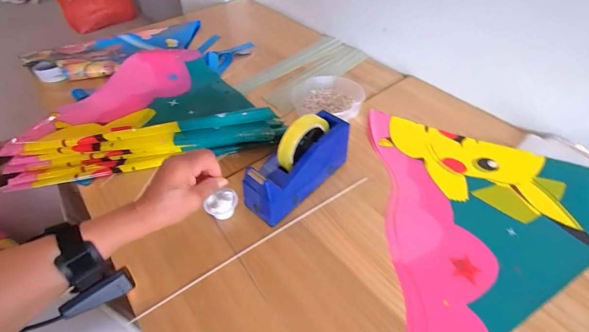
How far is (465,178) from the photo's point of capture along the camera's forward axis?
1.847 ft

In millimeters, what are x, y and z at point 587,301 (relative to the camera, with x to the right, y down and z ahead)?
(395, 182, 411)

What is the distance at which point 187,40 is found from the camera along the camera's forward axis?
3.216ft

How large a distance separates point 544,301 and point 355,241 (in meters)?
0.26

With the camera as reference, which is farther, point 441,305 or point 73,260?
point 441,305

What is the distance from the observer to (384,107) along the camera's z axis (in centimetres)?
72.3

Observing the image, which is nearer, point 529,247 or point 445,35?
point 529,247

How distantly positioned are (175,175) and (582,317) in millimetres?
547

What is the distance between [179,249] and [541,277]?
1.731ft

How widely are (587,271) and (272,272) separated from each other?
454mm

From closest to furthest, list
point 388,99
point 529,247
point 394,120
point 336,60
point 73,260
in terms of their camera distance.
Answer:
1. point 73,260
2. point 529,247
3. point 394,120
4. point 388,99
5. point 336,60

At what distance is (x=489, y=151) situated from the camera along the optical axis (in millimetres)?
605

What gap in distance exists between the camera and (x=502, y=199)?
1.728 feet

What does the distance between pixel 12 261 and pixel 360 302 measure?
393mm

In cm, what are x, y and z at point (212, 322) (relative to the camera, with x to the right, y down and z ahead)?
(-11.0, 21.0, 41.0)

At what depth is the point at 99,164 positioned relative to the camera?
1.966 feet

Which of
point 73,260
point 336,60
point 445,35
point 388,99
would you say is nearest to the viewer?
point 73,260

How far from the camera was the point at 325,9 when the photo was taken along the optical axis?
5.944 feet

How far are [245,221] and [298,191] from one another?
0.10 meters

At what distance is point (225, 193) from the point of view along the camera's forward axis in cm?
49.3

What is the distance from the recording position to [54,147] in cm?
58.0

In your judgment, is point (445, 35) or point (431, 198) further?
point (445, 35)

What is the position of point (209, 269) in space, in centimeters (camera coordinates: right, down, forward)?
(-12.3, 15.0, 44.4)
